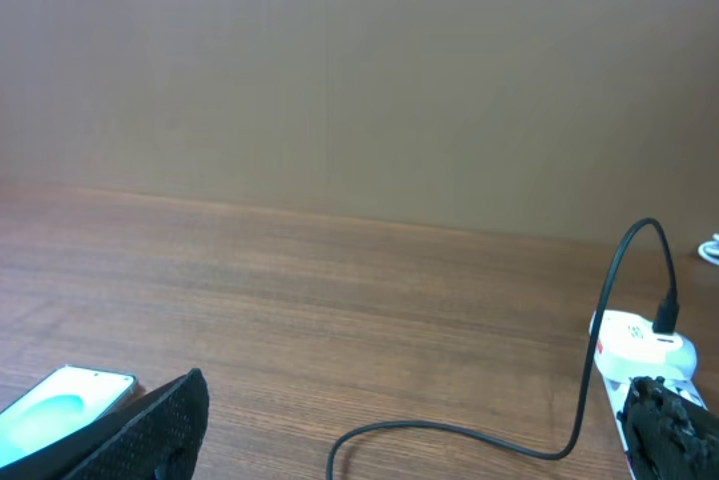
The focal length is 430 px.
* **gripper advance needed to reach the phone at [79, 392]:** 16.6 cm
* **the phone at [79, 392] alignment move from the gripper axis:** left 25.0 cm and down 16.3 cm
